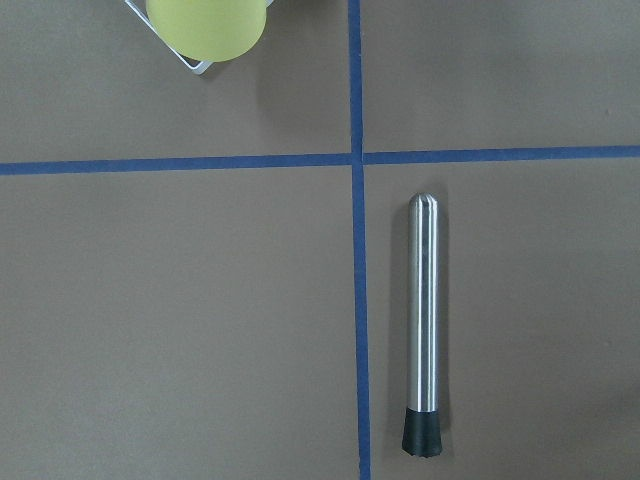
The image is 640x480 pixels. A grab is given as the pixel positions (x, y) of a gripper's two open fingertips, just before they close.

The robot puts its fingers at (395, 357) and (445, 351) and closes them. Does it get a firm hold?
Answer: Yes

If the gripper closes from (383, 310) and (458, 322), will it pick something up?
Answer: Yes

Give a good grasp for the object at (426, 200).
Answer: [[392, 321], [449, 322]]

